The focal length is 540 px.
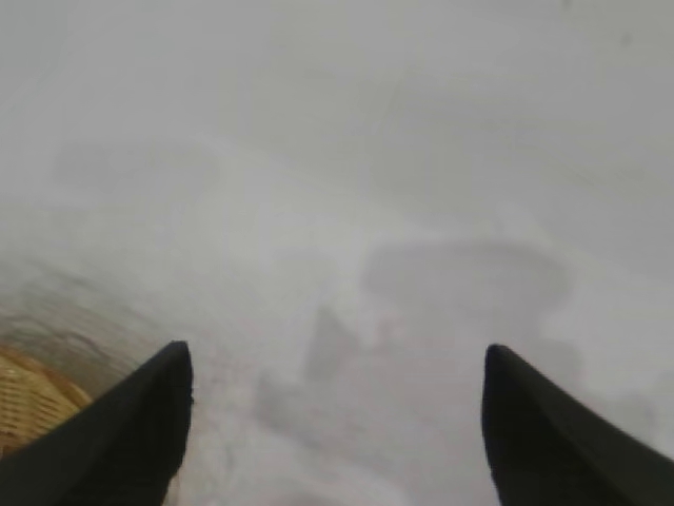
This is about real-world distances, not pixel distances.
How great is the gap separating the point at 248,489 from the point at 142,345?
0.088m

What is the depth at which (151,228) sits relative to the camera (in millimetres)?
286

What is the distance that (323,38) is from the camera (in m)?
0.284

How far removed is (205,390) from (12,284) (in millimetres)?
130

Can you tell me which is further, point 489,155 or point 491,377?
point 489,155

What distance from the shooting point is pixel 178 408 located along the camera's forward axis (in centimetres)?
11.1

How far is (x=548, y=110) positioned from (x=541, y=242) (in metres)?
0.062

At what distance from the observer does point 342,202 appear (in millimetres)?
264

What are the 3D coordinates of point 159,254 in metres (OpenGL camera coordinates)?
(-0.094, -0.007, -0.282)

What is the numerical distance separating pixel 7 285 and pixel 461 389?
24.7 cm

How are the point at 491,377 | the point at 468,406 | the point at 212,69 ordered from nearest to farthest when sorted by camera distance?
1. the point at 491,377
2. the point at 468,406
3. the point at 212,69

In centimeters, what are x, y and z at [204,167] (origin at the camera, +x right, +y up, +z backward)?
(-7.2, 4.0, -28.6)

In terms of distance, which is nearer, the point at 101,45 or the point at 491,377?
the point at 491,377

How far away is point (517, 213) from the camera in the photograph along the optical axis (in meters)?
0.244

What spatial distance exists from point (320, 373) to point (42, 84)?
0.776ft

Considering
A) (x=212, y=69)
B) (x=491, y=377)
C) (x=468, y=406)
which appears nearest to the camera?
(x=491, y=377)

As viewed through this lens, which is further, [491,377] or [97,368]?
[97,368]

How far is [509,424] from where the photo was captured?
10.6cm

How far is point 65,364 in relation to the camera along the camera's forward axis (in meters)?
0.283

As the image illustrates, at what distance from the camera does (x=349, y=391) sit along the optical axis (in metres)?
0.246

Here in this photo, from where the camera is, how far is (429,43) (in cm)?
27.0

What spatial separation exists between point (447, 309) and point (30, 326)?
0.220 metres

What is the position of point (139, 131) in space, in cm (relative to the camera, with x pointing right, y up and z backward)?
(-11.1, 6.1, -30.0)
